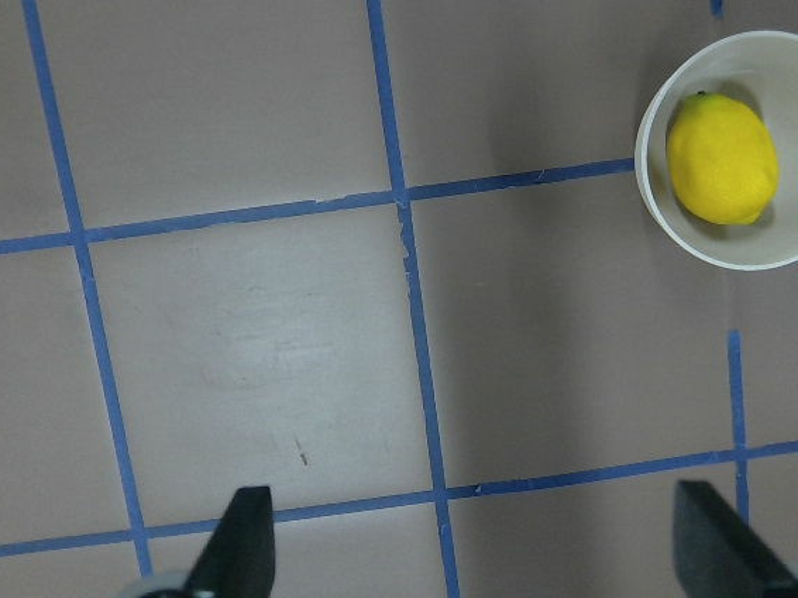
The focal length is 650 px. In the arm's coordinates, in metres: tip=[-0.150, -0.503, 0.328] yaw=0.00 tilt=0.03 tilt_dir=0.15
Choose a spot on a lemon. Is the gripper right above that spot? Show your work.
Lemon: pixel (722, 161)
Where the gripper would land: (424, 290)
Gap right in the picture ≈ 0.193 m
Gap up in the picture ≈ 0.090 m
Picture right, in the arm's axes = (cos(yaw), sin(yaw)) = (cos(0.00), sin(0.00)) = (1.000, 0.000)
Picture up, in the arm's axes = (-sin(yaw), cos(yaw)) = (0.000, 1.000)
Move = gap right · picture right + gap up · picture up = 0.193 · (1.000, 0.000) + 0.090 · (0.000, 1.000) = (0.193, 0.090) m
Target = tip + move = (-0.150, -0.503) + (0.193, 0.090) = (0.043, -0.413) m
Length of the move = √(0.193² + 0.090²) = 0.213 m
Lined up (within 0.02 m)? 0.213 ≥ 0.02, so no
